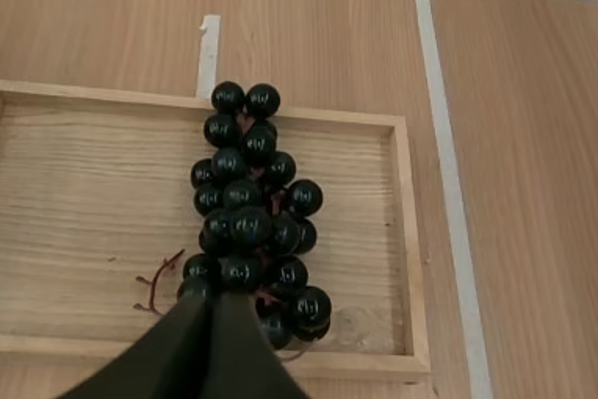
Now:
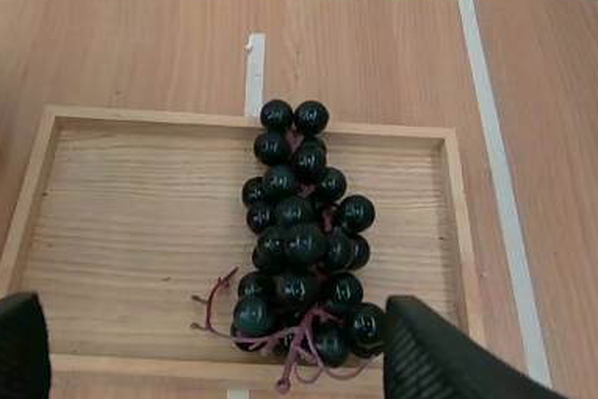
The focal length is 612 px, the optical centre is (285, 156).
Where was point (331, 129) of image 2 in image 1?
[282, 113]
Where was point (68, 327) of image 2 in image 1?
[6, 307]
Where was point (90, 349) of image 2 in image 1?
[29, 329]
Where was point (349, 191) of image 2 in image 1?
[298, 176]
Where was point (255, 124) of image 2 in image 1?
[207, 106]
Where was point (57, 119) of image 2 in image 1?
[1, 94]
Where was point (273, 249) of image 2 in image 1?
[219, 231]
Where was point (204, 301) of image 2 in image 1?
[148, 282]
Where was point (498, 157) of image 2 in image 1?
[446, 146]
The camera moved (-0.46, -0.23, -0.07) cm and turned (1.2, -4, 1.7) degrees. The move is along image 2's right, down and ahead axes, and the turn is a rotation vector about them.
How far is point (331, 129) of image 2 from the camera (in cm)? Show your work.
Same point in image 1: (282, 113)
Lens distortion: small
Without the rotation = (282, 113) rotated by (-1.2, 4, -1.7) degrees = (324, 125)
Shift in x = 324 − 331 = -7 px, too small to triangulate
Depth ≈ 38.6 cm
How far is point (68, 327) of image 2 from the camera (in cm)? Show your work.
Same point in image 1: (6, 307)
Lens distortion: small
Without the rotation = (6, 307) rotated by (-1.2, 4, -1.7) degrees = (59, 324)
Shift in x = 59 − 68 = -9 px, too small to triangulate
Depth ≈ 32.8 cm
